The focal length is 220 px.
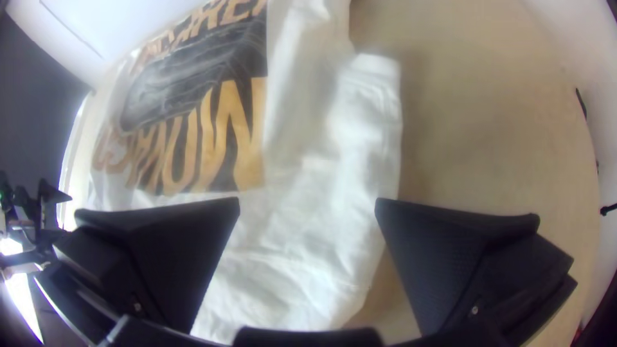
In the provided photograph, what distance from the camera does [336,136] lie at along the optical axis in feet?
0.553

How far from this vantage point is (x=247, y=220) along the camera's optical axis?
168mm

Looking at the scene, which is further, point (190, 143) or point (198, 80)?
point (198, 80)

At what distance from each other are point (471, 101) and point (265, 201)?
18.9 centimetres

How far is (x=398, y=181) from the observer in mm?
145

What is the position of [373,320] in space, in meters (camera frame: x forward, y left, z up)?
(0.113, -0.045, -0.120)

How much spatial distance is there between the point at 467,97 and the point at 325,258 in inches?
6.71

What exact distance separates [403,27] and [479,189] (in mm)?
172

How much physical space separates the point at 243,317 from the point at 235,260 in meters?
0.053

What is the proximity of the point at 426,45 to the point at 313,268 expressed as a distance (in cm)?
21.8

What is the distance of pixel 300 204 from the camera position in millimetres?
161

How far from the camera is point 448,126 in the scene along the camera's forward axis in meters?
0.146

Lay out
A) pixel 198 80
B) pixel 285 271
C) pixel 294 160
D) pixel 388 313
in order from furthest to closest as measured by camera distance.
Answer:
pixel 198 80 > pixel 294 160 > pixel 285 271 > pixel 388 313

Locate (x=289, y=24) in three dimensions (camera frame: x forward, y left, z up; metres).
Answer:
(0.180, 0.018, 0.112)

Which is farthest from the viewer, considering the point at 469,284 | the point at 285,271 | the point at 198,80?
the point at 198,80

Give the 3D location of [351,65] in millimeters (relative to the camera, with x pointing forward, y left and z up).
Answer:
(188, -39, 74)

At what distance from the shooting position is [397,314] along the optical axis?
110 mm

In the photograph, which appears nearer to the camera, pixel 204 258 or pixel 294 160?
pixel 204 258

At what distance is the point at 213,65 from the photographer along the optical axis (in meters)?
0.244

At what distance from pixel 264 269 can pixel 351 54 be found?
202mm

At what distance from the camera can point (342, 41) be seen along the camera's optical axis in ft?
0.655

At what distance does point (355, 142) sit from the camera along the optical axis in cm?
16.1

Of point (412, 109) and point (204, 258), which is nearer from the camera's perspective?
point (204, 258)
